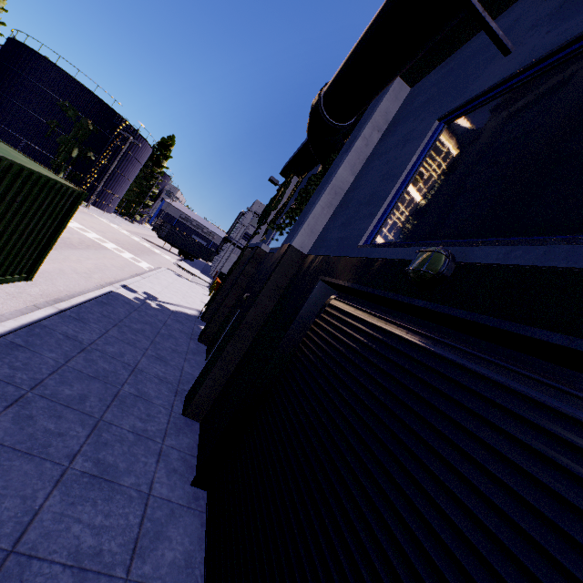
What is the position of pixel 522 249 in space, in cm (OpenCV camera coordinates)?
(178, -33, 224)

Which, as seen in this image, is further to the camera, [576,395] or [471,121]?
[471,121]

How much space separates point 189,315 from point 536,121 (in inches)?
618

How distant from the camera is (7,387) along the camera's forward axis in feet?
16.1

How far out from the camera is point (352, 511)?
2.58 meters

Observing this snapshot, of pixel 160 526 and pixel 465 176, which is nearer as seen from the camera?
pixel 465 176

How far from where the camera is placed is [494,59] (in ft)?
14.3

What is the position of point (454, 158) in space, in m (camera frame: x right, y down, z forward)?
(2.27, -1.86, 4.07)

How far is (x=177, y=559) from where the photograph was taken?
13.0 ft

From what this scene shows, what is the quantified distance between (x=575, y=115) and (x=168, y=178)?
234 feet

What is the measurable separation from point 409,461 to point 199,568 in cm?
367

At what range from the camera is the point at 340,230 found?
20.1 ft

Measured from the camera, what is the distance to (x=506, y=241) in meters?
2.40

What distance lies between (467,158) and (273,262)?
4798 mm

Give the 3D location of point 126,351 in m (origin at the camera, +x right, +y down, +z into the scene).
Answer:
(-4.75, 1.72, 8.38)

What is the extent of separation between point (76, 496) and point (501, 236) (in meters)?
5.96

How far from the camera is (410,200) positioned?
4.48 metres

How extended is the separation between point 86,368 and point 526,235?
320 inches

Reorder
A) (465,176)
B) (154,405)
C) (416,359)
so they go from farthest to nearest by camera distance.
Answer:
(154,405), (465,176), (416,359)

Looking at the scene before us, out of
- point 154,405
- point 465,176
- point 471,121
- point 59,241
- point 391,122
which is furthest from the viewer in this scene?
point 59,241

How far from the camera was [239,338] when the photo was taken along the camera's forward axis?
7.17 metres

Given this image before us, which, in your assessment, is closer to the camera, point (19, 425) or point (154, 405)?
point (19, 425)

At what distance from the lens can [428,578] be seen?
185cm
